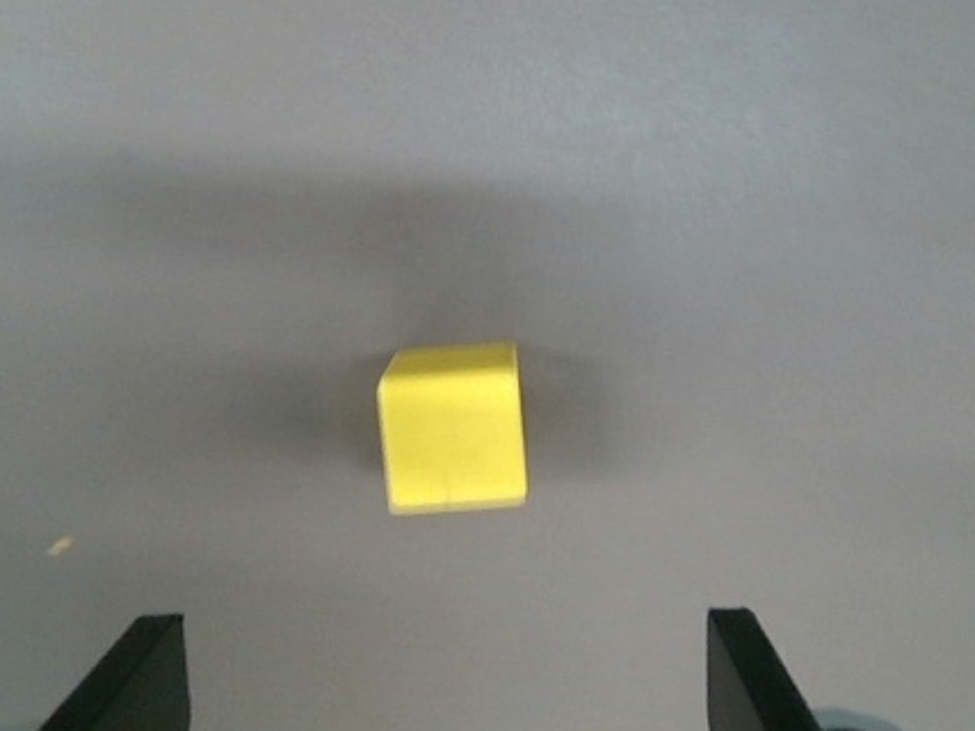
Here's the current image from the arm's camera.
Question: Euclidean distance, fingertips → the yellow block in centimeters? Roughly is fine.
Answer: 14 centimetres away.

